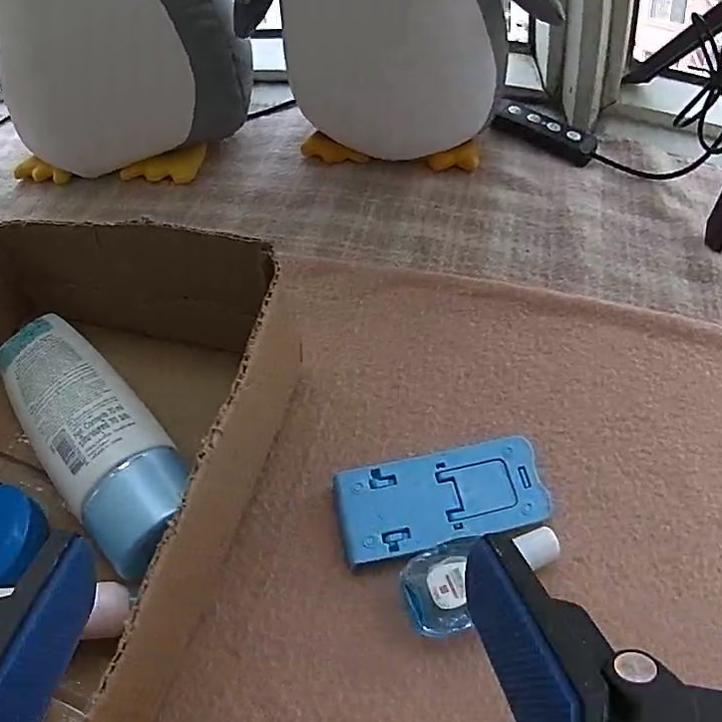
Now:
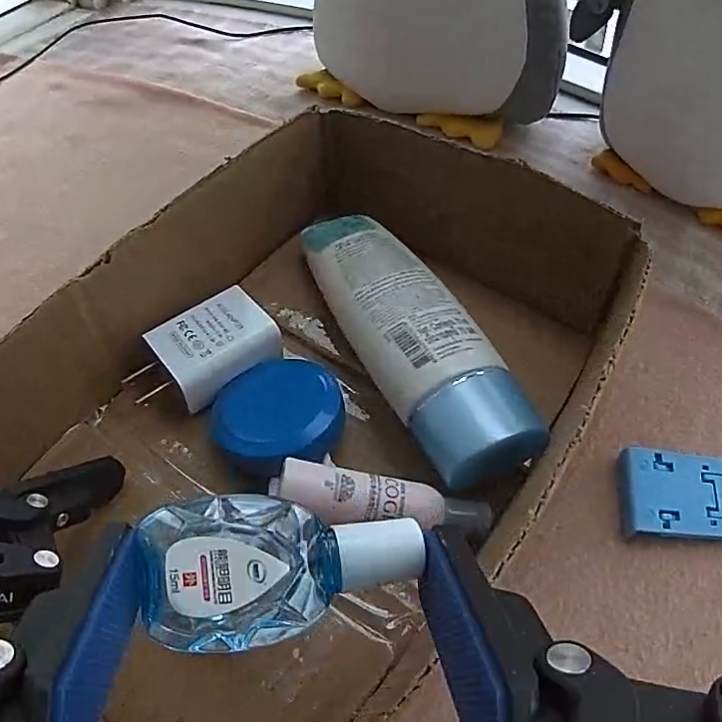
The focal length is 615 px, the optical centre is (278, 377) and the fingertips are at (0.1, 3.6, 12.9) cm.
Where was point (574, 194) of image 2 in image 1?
[201, 236]
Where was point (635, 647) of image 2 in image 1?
[384, 685]
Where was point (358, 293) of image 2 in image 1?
[31, 408]
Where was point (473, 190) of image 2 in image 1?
[118, 263]
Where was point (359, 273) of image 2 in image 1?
[31, 387]
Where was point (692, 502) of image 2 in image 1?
[426, 511]
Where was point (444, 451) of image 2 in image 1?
[110, 547]
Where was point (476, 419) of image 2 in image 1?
[139, 504]
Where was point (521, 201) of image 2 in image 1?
[157, 260]
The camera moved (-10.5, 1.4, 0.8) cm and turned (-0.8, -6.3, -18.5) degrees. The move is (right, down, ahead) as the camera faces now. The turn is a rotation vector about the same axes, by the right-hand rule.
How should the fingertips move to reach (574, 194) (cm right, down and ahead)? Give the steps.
Match in image 1: (201, 236)
Lens distortion: too large to triangulate
Depth by eye: about 21.7 cm
Right of the camera: about 11.8 cm
Down from the camera: about -7.3 cm
Offset = (right, down, depth) - fingertips = (11.8, -7.3, 21.7) - (0.1, 3.6, 12.9) = (11.7, -10.9, 8.8) cm
If I closed now, would that point be between the fingertips? no
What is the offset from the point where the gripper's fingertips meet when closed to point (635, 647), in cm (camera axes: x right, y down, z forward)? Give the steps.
Match in image 1: (384, 685)
Lens distortion: too large to triangulate
Depth by eye: about 17.4 cm
Right of the camera: about 12.5 cm
Down from the camera: about 9.5 cm
Offset = (right, down, depth) - fingertips = (12.5, 9.5, 17.4) - (0.1, 3.6, 12.9) = (12.4, 5.9, 4.5) cm
If I closed now, would that point be between the fingertips? no
